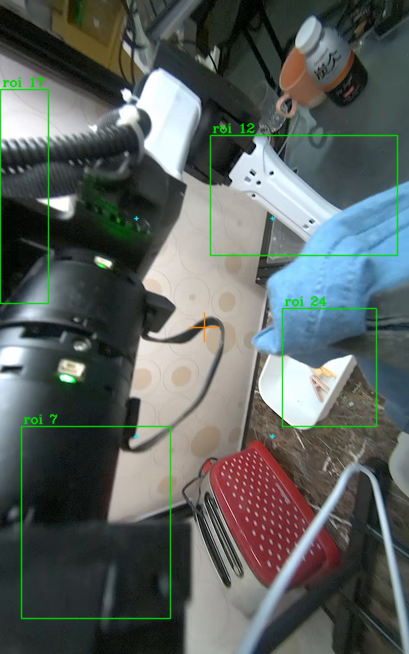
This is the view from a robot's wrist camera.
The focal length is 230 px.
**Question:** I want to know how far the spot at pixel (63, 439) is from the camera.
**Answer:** 2.5 inches.

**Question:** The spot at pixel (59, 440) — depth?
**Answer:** 2.5 inches.

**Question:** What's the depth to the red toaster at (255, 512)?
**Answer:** 19.2 inches.

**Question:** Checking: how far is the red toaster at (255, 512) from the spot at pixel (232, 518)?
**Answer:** 1.9 inches.

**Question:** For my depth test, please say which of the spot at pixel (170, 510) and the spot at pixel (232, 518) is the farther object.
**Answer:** The spot at pixel (170, 510).

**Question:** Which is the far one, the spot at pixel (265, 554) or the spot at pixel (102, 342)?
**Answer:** The spot at pixel (265, 554).

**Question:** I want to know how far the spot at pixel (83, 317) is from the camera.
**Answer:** 3.5 inches.

